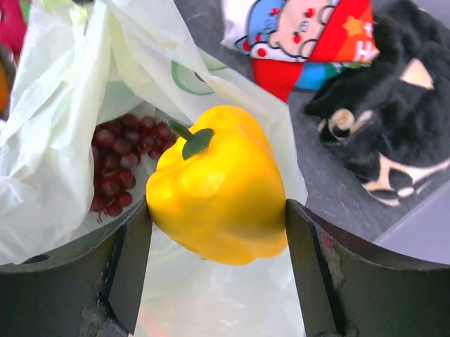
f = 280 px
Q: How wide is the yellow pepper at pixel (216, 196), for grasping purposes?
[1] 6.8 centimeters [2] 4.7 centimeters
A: [1]
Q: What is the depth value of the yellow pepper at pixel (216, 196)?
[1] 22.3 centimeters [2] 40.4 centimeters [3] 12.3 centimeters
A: [3]
